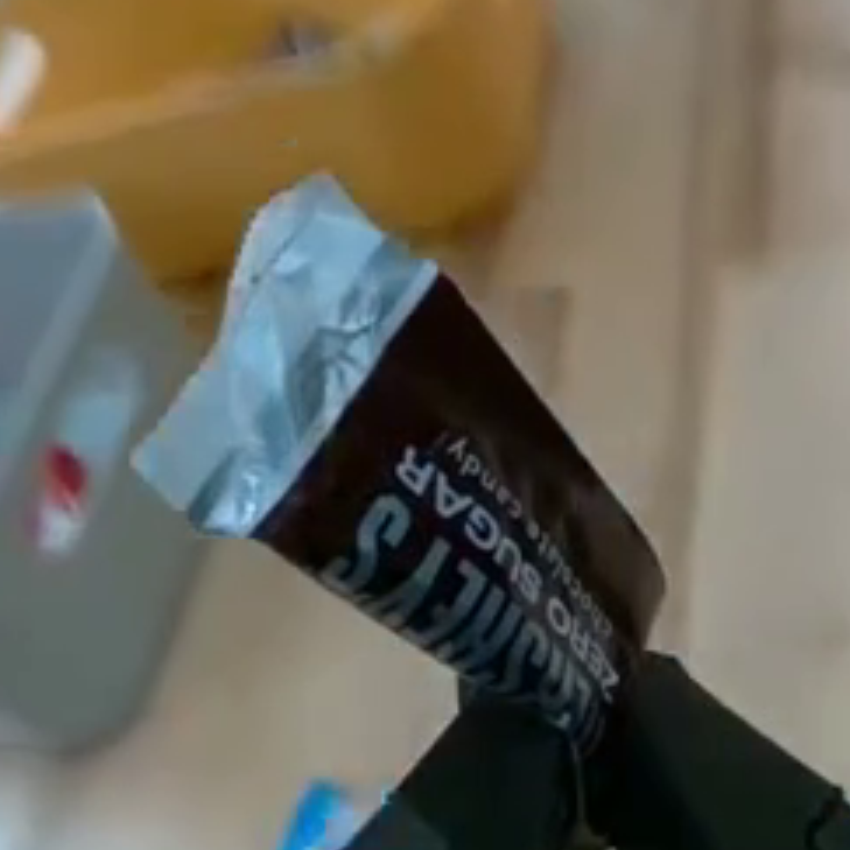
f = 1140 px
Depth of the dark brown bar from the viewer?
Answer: It's about 8.4 centimeters away.
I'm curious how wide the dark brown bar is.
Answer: I'd put it at 2.3 centimeters.
